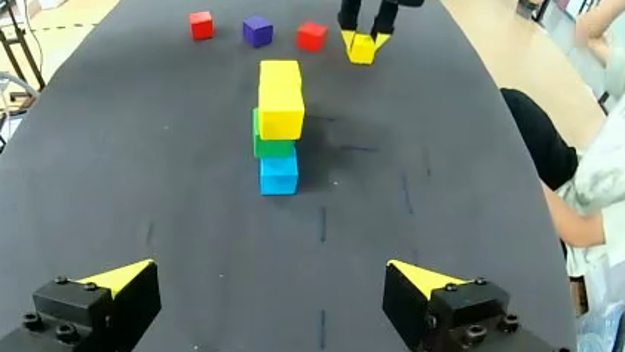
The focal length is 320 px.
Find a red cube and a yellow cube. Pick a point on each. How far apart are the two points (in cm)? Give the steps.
Red cube: pixel (202, 24), depth ≈ 40.3 cm
Yellow cube: pixel (281, 107), depth ≈ 21.4 cm
Offset across the image ≈ 18.8 cm
Depth offset = 40.3 − 21.4 = 18.9 cm
Total distance = √(offset across the image² + depth offset²) = √(18.8² + 18.9²) = 26.7 cm
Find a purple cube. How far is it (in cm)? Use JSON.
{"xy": [259, 28], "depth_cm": 38.9}
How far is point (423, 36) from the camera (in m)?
0.47
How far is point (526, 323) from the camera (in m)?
0.20
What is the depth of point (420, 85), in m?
0.39
